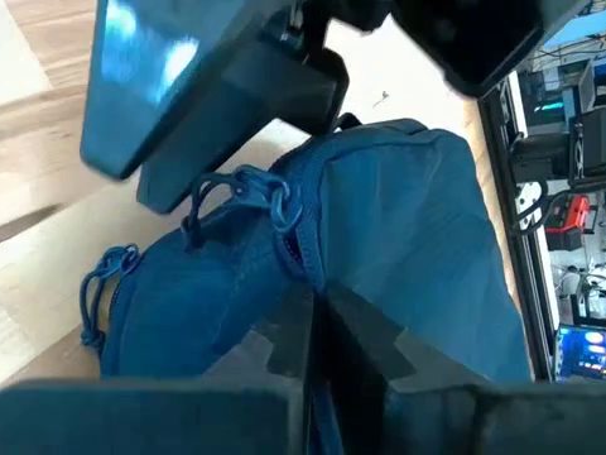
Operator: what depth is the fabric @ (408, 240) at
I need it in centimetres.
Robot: Close to 14.0 centimetres.
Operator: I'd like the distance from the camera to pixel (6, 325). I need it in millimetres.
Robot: Looks like 144 millimetres.
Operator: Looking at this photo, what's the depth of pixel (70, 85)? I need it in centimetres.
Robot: 16.2 centimetres from the camera.
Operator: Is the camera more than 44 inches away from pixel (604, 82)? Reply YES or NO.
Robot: YES
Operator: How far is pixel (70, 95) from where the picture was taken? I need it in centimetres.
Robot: Its depth is about 16.2 centimetres.
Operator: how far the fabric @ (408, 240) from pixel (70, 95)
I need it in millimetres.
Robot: About 145 millimetres apart.
